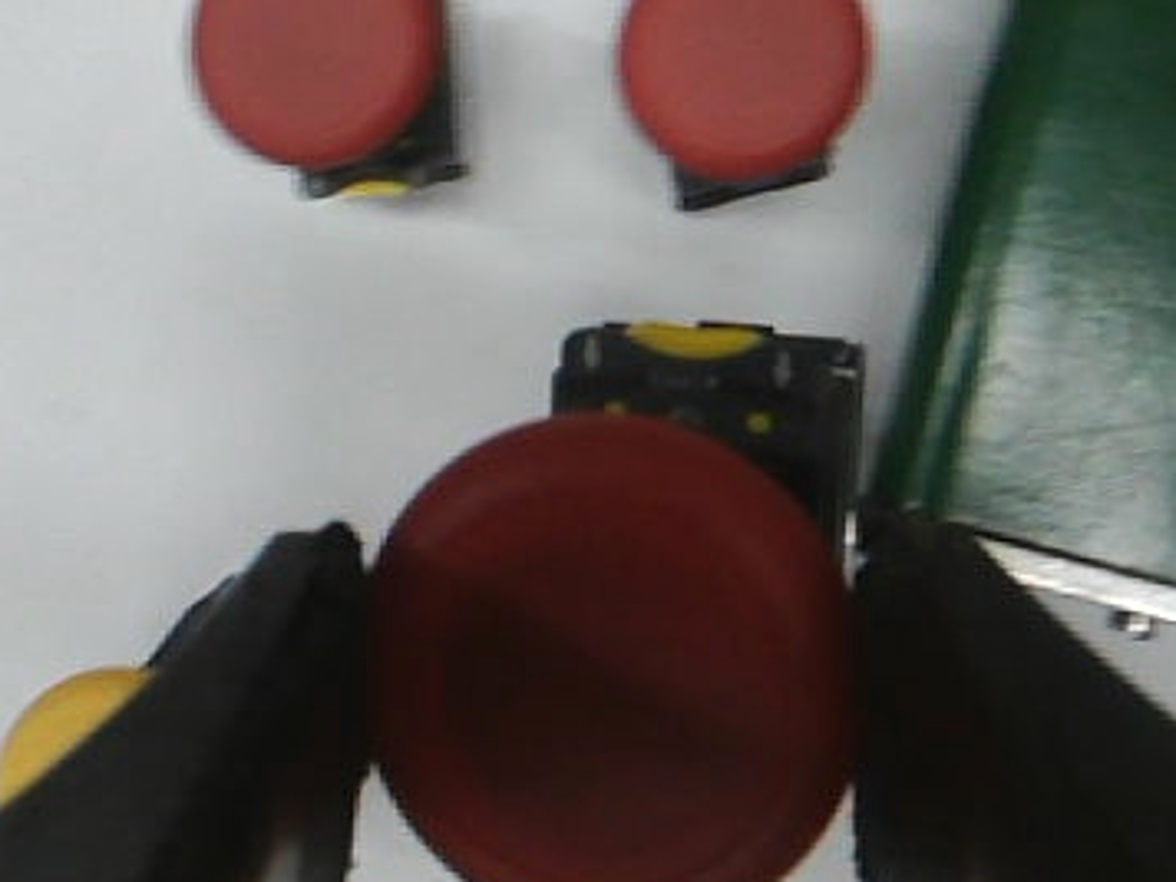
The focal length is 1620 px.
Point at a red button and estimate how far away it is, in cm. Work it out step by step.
Position in the image: (609, 639)
Edges: (374, 673), (850, 673)
Size in the image = 850 - 374 = 476 px
Real size ≈ 3.5 cm
Distance = focal length × real size / size in the image = 1620 × 3.5 / 476 = 11.9 cm
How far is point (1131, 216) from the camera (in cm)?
24.4
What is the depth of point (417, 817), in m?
0.121
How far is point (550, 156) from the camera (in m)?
0.319
